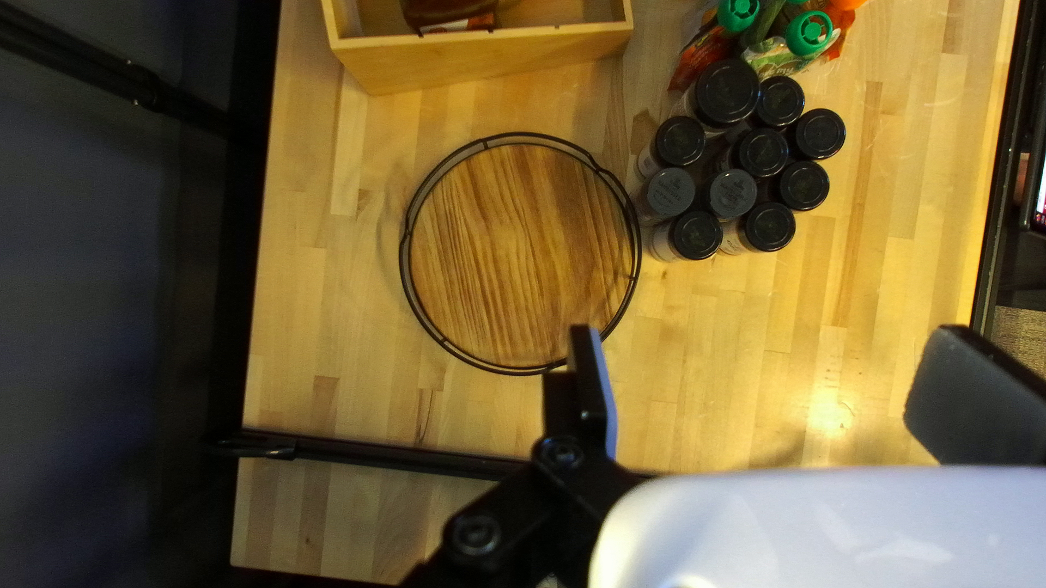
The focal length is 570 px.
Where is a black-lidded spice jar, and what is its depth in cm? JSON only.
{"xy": [688, 236], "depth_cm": 50.0}
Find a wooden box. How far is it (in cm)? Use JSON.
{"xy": [553, 33], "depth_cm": 51.6}
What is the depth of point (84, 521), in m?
0.59
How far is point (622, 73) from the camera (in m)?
0.60
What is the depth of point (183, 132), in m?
0.70
